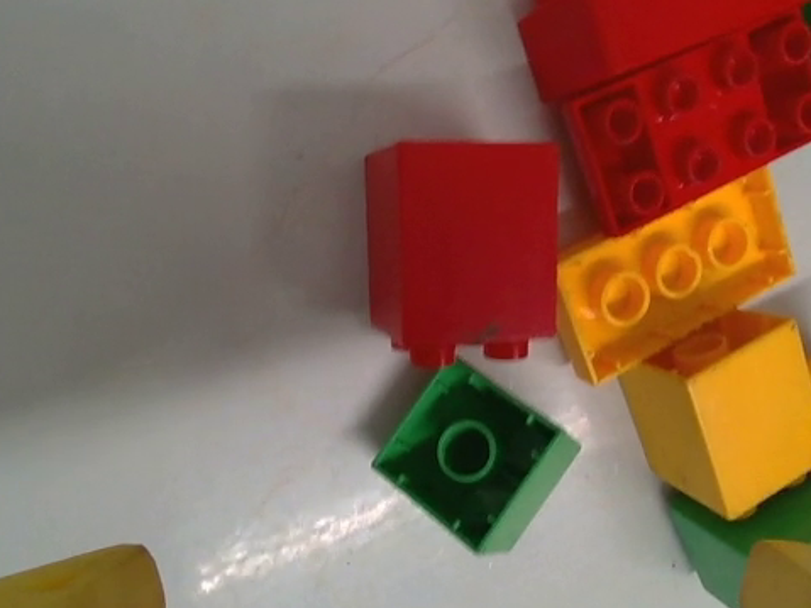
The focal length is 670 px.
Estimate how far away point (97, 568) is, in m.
0.083
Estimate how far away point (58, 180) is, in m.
0.128
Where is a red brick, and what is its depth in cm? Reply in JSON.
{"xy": [461, 244], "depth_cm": 12.2}
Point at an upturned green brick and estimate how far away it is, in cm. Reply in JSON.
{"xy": [476, 458], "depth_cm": 14.7}
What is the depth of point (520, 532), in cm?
15.5
